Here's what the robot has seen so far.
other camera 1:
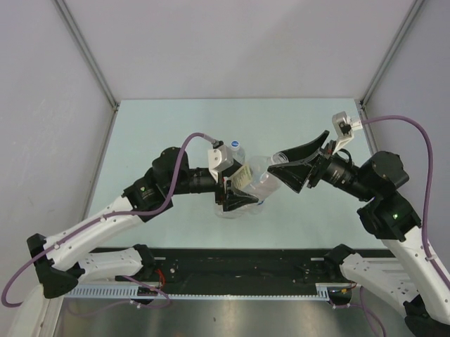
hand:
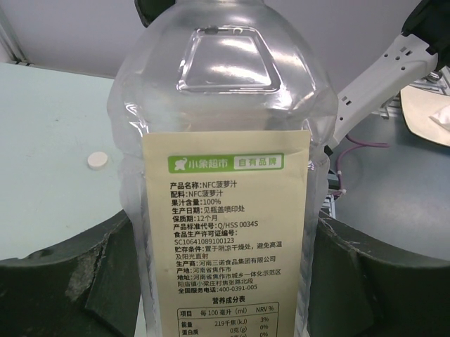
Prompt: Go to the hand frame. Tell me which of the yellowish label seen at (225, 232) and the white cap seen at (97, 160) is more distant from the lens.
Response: The white cap.

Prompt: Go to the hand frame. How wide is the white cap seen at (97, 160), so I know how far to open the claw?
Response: 4.0 cm.

